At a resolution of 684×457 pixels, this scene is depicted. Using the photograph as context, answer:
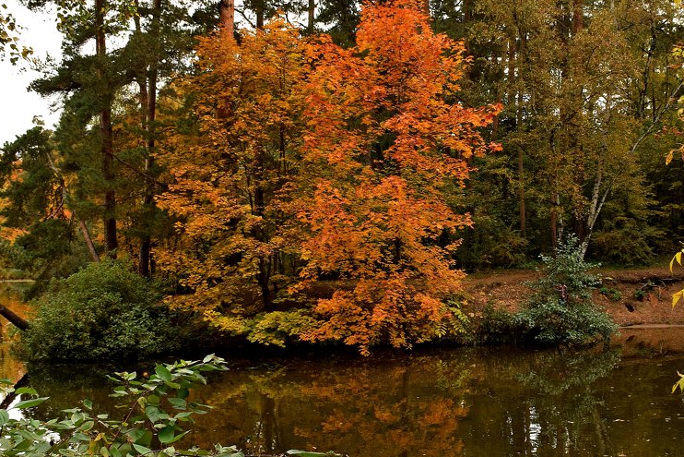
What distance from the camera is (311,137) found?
13642 mm

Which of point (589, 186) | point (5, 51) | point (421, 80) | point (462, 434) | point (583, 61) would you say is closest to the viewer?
point (5, 51)

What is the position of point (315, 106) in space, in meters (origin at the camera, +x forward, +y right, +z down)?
(13.80, -0.57, -2.75)

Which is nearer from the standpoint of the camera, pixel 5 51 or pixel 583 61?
pixel 5 51

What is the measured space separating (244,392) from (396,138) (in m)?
6.72

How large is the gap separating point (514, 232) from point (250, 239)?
10.5 metres

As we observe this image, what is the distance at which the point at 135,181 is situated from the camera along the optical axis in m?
15.2

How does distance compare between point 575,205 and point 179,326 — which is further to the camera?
point 575,205

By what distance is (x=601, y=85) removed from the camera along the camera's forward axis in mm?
16775

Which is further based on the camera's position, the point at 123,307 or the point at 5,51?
the point at 123,307

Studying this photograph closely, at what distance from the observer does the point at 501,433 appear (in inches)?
326

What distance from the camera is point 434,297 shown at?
569 inches

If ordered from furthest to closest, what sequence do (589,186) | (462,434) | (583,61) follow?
(589,186), (583,61), (462,434)

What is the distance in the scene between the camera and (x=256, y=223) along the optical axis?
14.2m

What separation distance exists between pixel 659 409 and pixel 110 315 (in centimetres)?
1170

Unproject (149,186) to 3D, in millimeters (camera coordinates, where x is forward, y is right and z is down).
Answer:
(15750, -4806, -1061)

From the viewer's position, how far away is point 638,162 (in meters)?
20.6

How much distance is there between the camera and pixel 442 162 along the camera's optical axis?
45.6 feet

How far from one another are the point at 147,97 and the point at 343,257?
849 cm

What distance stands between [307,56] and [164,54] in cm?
361

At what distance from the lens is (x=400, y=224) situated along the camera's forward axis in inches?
527

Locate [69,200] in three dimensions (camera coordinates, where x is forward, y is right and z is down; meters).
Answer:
(15.67, -6.71, -0.67)

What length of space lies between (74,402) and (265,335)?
4.33 metres
